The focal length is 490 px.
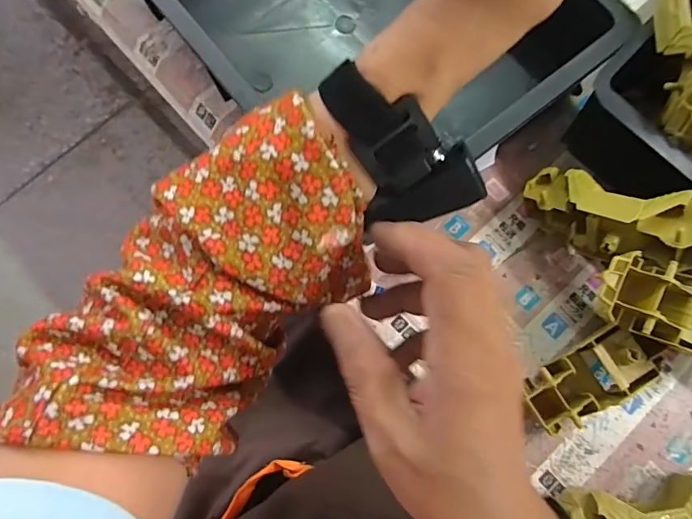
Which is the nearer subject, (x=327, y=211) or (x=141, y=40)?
(x=327, y=211)

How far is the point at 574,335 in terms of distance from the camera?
1.424 ft

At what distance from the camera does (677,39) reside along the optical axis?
373 mm

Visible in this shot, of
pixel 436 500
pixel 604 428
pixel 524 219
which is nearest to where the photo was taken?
pixel 436 500

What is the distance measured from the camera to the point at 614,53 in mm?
400

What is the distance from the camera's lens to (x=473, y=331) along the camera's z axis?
19.5 centimetres

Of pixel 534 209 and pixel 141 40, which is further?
pixel 141 40

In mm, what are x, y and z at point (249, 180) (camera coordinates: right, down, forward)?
(-42, -33, 225)

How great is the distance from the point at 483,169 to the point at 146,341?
1.182ft

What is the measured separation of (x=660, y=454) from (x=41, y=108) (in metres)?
1.544

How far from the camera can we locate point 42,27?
4.757 ft

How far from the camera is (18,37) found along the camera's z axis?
147.0 cm

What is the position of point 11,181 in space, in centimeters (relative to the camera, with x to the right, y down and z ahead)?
(-84.4, -18.8, 134.7)

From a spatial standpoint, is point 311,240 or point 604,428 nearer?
point 311,240

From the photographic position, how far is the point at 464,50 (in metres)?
0.212

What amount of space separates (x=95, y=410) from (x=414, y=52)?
0.670 feet

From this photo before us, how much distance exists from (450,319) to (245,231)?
9.8cm

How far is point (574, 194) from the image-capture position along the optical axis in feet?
1.318

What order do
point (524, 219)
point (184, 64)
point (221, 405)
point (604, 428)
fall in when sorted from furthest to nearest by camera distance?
point (184, 64) → point (524, 219) → point (604, 428) → point (221, 405)

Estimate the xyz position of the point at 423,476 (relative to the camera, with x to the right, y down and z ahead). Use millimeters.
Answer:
(33, 91, 194)

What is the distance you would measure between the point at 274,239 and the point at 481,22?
4.90 inches

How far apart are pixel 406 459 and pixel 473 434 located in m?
0.030

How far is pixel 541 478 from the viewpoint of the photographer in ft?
1.316
